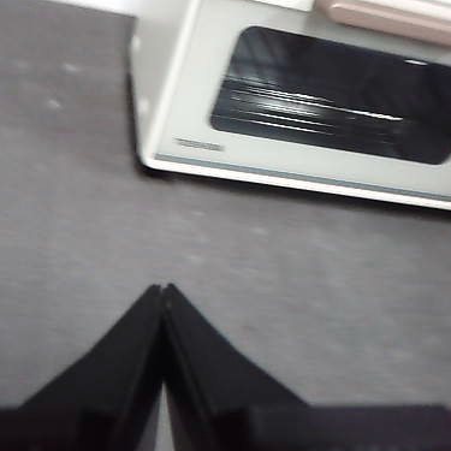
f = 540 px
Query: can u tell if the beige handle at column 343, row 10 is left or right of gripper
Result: right
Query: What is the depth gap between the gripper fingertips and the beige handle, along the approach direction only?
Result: 258 mm
